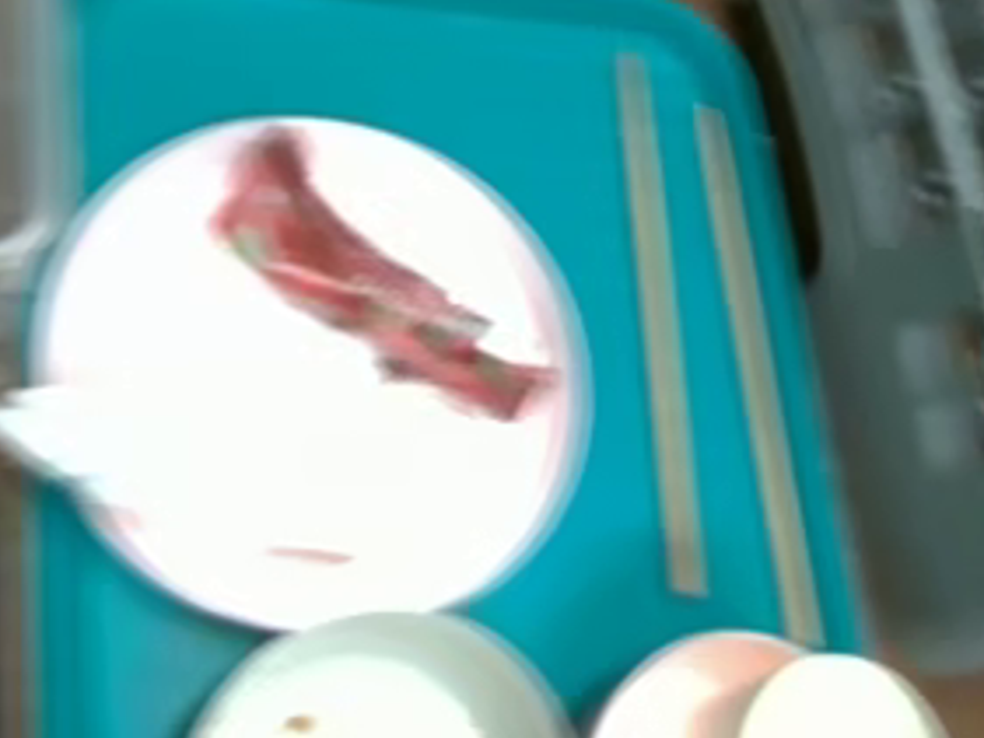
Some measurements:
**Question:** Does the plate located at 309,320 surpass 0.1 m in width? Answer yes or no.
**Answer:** Yes.

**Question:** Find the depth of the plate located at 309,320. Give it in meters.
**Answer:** 0.409 m or so.

